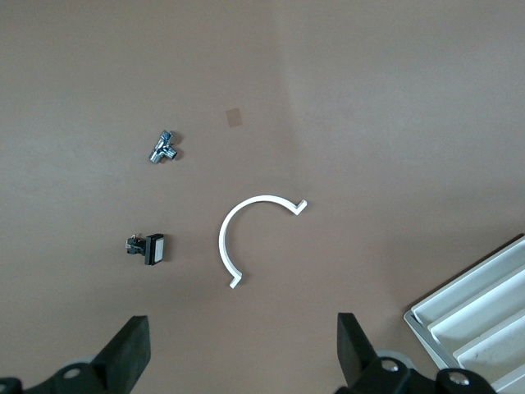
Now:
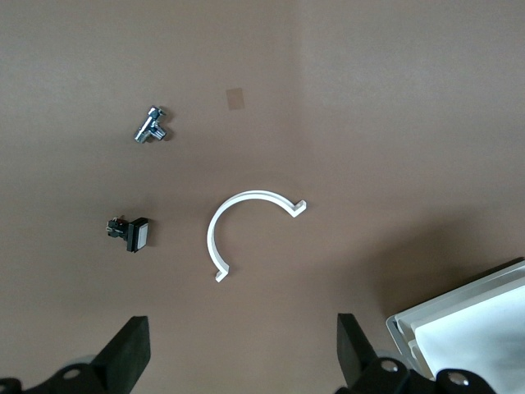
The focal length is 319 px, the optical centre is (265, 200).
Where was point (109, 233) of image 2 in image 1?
[128, 250]
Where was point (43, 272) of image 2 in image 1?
[66, 298]
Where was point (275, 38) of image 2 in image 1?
[262, 64]
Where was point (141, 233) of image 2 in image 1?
[158, 246]
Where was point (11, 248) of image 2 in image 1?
[38, 276]
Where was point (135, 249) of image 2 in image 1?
[153, 262]
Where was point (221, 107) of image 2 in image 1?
[223, 125]
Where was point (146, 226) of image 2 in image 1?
[162, 240]
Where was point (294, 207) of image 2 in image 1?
[296, 206]
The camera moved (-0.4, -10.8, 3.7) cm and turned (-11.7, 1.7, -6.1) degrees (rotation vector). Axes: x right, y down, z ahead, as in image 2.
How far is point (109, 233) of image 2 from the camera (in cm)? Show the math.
In image 1: (128, 250)
Lens distortion: small
Without the rotation = (128, 250) rotated by (11.7, -1.7, 6.1) degrees = (116, 169)
Shift in y = 169 - 233 = -64 px
Pixels from centre = 169 - 200 = -31 px
Depth = (focal length × move down - pixels from centre × move ahead) / shift = (319 × (-10.8) - (-31) × 3.7) / (-64) = (-3445.2 - (-114.7)) / (-64) = -3330.5 / (-64) = 52.0 cm
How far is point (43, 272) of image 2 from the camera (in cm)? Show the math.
In image 1: (66, 298)
Lens distortion: small
Without the rotation = (66, 298) rotated by (11.7, -1.7, 6.1) degrees = (54, 210)
Shift in y = 210 - 272 = -62 px
Pixels from centre = 210 - 200 = 10 px
Depth = (focal length × move down - pixels from centre × move ahead) / shift = (319 × (-10.8) - 10 × 3.7) / (-62) = (-3445.2 - 37) / (-62) = -3482.2 / (-62) = 56.2 cm
